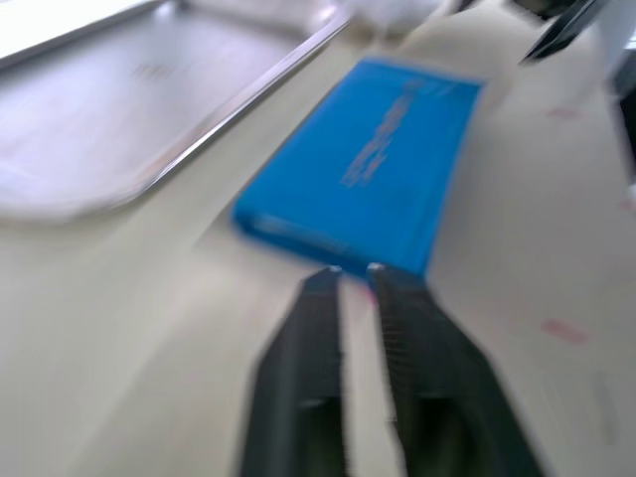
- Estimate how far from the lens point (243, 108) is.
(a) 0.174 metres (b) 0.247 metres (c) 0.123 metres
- (b)
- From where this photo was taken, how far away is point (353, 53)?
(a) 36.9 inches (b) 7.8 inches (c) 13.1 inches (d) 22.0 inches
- (c)
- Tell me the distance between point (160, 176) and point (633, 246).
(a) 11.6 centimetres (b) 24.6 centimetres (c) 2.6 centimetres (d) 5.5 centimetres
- (b)
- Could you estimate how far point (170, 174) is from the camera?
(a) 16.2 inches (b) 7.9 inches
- (b)
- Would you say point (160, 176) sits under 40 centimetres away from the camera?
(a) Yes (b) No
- (a)
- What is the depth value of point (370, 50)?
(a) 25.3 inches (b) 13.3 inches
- (b)
